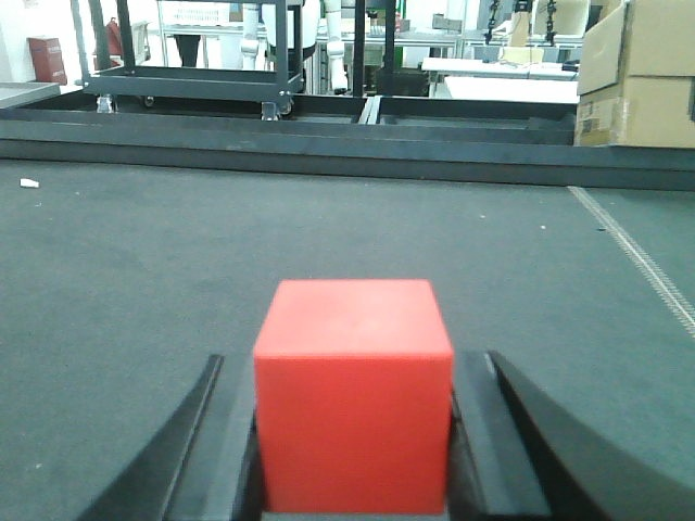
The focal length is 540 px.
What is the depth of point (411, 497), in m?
0.101
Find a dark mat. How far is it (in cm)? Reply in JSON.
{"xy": [163, 249], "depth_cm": 75.4}
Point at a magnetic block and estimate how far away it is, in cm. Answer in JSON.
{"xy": [353, 395], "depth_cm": 9.0}
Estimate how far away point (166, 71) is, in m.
1.950
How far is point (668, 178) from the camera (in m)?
0.978
